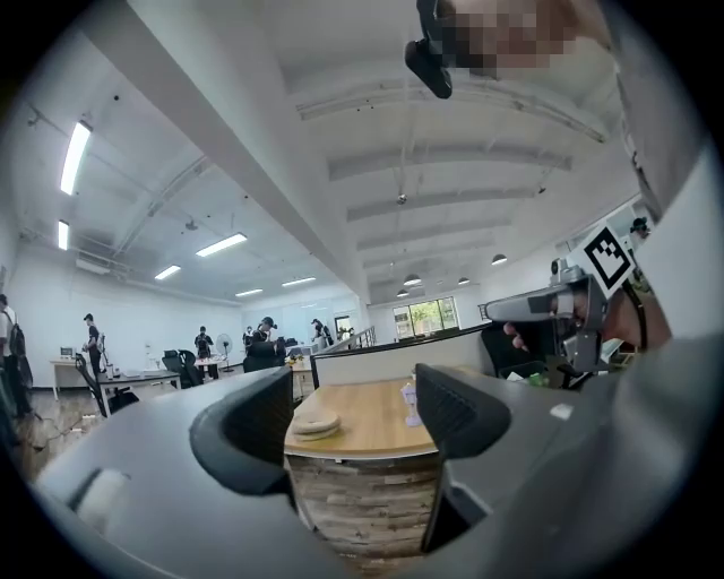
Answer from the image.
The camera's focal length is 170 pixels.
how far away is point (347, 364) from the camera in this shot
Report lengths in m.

~1.354 metres

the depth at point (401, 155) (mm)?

~2318 millimetres

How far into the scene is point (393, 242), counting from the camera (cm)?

~531.1 centimetres

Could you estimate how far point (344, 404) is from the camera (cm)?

~93.3 centimetres

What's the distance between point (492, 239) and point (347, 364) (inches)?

~293.9 inches

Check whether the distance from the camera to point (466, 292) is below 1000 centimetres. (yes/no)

Yes

